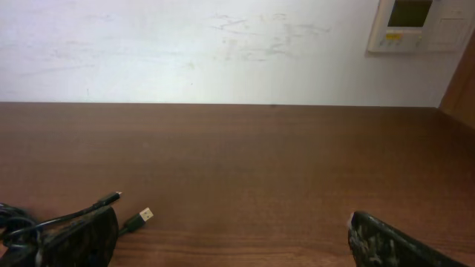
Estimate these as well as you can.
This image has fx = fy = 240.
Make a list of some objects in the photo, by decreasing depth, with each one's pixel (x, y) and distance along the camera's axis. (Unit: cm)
white wall thermostat: [407, 26]; 54.9 cm
black USB cable: [20, 229]; 27.2 cm

